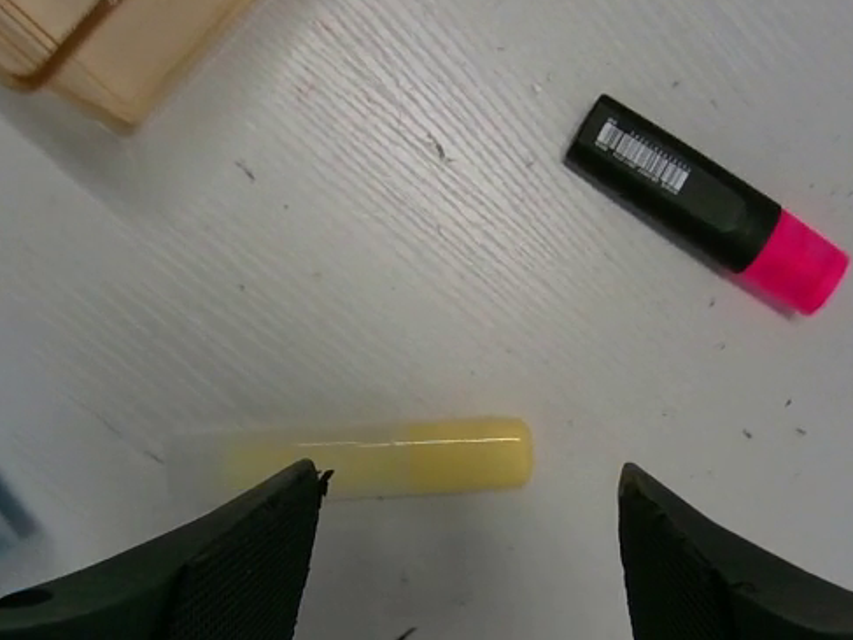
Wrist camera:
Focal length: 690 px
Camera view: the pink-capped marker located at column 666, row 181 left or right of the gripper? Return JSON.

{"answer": "right"}

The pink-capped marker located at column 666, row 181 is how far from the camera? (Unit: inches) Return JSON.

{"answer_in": 8.8}

